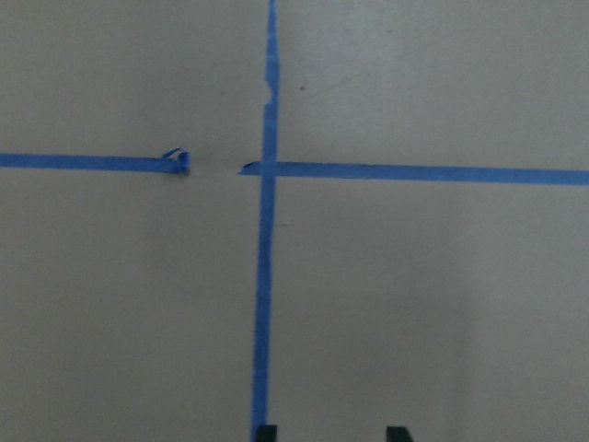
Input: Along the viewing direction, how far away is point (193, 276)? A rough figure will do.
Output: 28 cm
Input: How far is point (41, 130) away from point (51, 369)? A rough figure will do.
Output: 16 cm
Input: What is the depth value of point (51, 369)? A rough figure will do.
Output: 27 cm
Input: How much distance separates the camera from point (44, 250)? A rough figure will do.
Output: 28 cm
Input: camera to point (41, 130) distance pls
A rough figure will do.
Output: 29 cm
